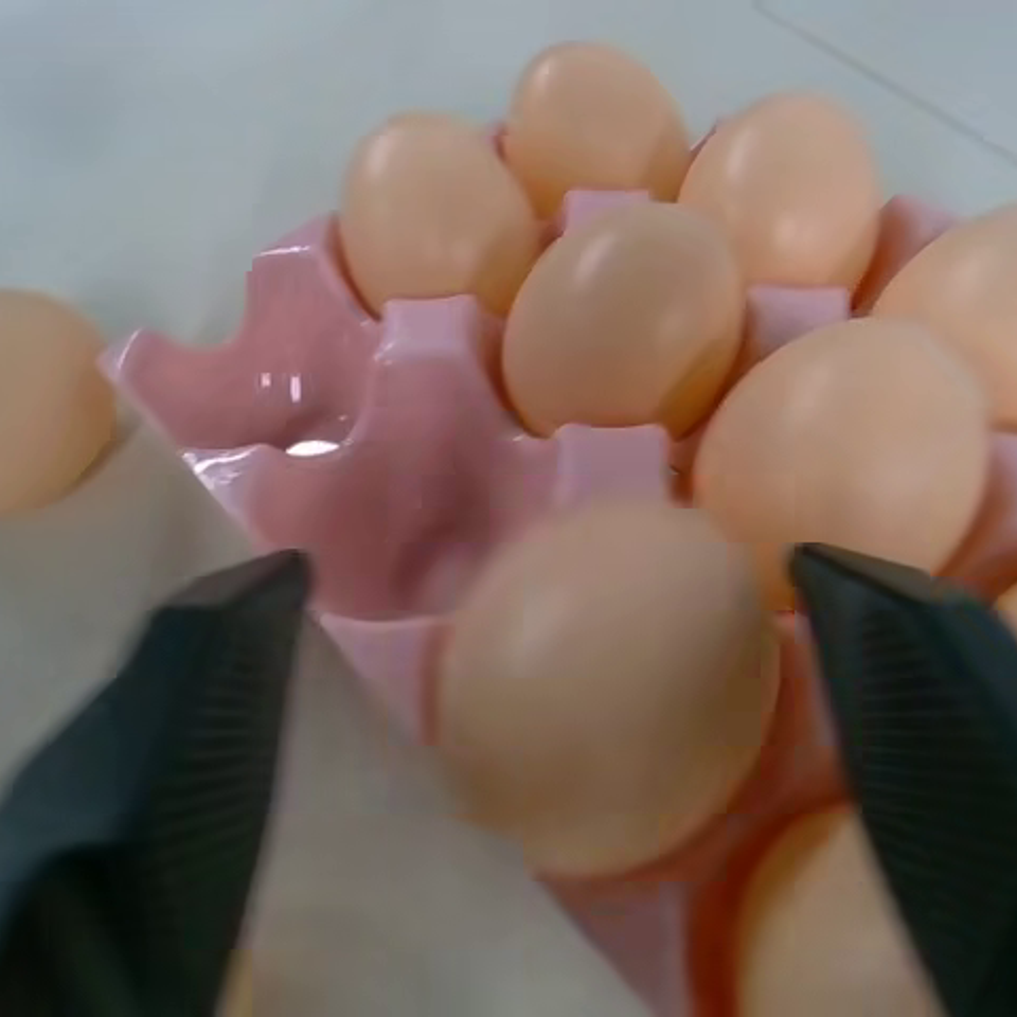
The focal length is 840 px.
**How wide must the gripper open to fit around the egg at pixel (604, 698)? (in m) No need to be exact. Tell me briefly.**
Best guess: 0.04 m.

